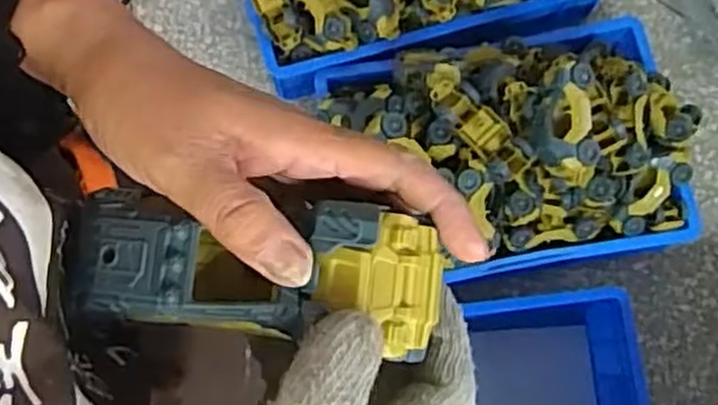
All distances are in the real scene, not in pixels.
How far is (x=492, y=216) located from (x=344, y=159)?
35.46 inches

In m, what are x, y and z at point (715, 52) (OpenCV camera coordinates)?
(0.651, -0.274, 1.393)

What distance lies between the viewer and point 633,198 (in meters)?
1.228

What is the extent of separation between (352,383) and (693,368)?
3.981 ft

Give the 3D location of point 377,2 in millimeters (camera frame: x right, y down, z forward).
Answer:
(31, -334, 1274)

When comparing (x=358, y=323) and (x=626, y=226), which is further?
(x=626, y=226)

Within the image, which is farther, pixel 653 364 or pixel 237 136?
pixel 653 364

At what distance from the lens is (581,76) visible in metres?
1.086

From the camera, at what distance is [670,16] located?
57.29 inches

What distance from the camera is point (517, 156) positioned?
110.2cm

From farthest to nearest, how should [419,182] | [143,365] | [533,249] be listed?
1. [533,249]
2. [143,365]
3. [419,182]

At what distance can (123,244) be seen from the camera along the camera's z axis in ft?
0.974

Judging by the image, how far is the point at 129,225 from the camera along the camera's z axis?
297 mm

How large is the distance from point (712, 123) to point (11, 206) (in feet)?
4.534

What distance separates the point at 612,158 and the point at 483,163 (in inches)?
7.71

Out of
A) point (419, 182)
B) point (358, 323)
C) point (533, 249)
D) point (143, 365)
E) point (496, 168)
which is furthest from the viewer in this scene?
point (533, 249)

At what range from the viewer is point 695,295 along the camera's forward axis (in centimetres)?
134.0

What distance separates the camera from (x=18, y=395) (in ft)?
0.805

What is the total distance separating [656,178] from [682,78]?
33.0 cm

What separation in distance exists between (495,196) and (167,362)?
825mm

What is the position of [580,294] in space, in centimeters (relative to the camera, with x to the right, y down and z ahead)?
(34.7, 14.5, 119.7)

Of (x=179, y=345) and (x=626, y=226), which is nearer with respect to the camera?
(x=179, y=345)

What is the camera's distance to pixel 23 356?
0.831ft
